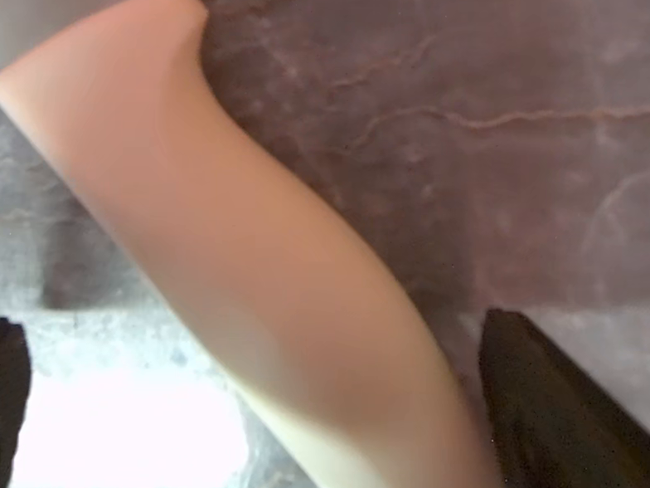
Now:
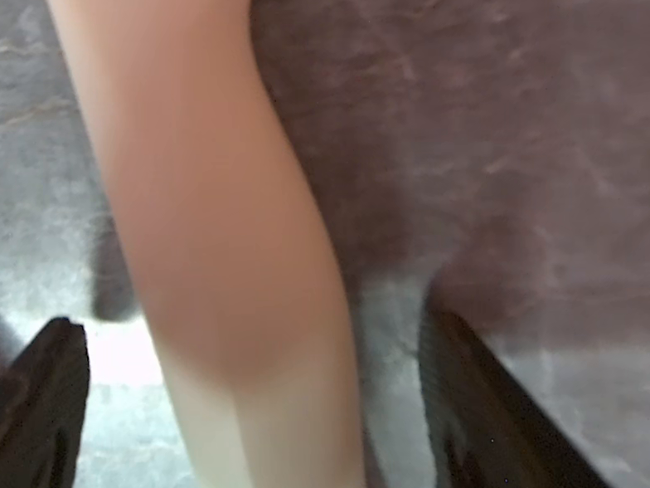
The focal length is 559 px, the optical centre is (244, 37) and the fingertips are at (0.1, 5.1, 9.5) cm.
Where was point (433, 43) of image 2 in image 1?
[359, 176]
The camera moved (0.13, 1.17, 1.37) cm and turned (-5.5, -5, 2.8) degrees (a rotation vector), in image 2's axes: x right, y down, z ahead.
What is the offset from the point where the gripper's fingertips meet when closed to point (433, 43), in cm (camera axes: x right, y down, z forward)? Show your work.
Same point in image 1: (359, 176)
Lens distortion: small, but non-square pixels can throw off triangulation
Depth by eye ≈ 8.7 cm
Right of the camera = (x - centre x) * depth / focal length = (433 - 244) * 8.7 / 559 = 2.9 cm
Down from the camera = (y - centre y) * depth / focal length = (43 - 37) * 8.7 / 559 = 0.1 cm
From the fingertips = (right, down, depth) - fingertips = (2.9, 0.1, 8.7) - (0.1, 5.1, 9.5) = (2.8, -5.0, -0.8) cm
Is that point where the fingertips would close? no
